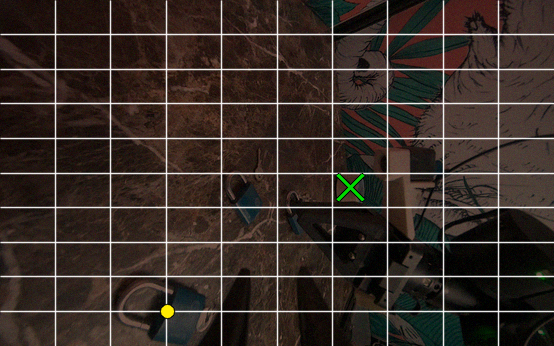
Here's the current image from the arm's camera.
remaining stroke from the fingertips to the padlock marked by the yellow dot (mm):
34
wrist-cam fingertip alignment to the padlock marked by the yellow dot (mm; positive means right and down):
-85, 86
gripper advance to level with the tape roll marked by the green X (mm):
350
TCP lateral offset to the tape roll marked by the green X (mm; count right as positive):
204
